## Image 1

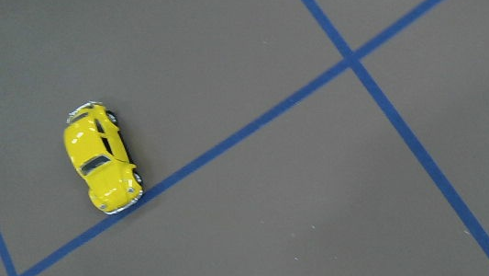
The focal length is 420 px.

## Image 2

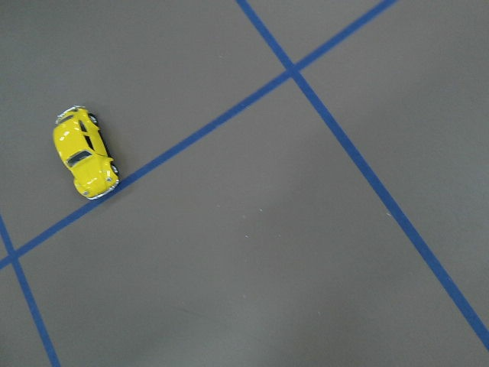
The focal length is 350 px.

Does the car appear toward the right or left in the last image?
left
